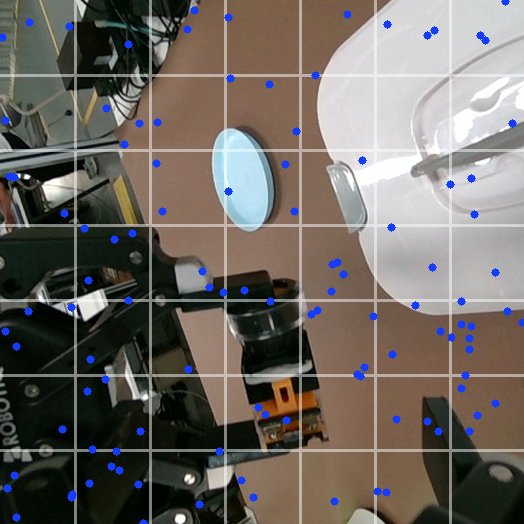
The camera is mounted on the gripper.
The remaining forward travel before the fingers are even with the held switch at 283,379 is 6.3 centimetres.
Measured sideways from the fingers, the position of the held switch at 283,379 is 0.4 centimetres left.
